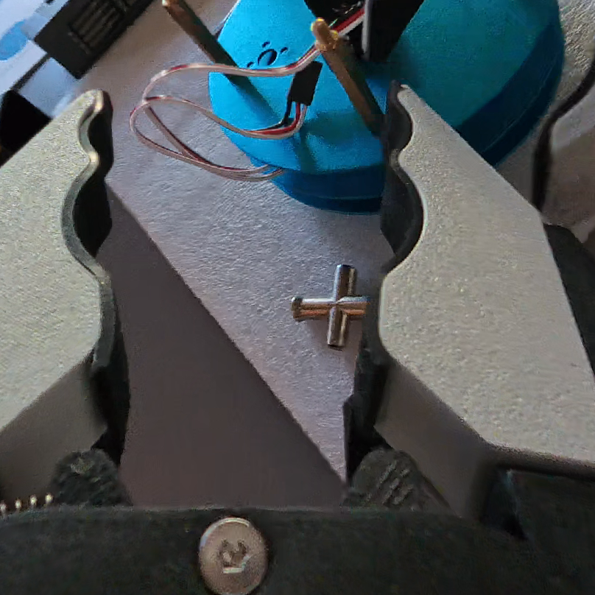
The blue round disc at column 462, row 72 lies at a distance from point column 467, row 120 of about 1.6 cm.
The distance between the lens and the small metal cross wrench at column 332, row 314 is 19.5 cm.
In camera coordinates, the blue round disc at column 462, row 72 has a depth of 16.3 cm.
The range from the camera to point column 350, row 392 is 19.3 cm.
